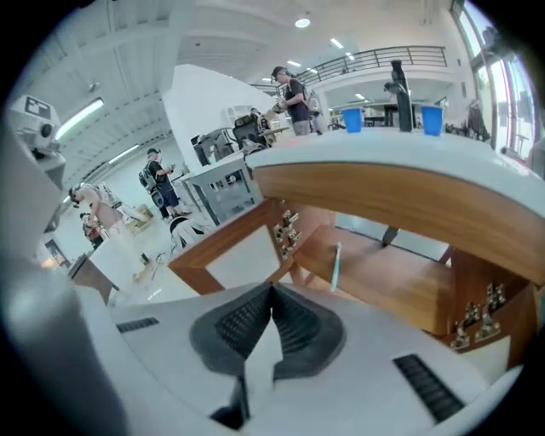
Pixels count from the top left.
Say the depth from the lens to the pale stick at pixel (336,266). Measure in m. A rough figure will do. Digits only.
0.37
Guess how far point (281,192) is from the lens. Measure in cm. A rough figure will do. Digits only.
25
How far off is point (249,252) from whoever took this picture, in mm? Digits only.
301
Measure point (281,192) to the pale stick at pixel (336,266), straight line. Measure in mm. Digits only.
295
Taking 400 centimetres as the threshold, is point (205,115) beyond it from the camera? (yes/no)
No
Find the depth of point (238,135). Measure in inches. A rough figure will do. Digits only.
86
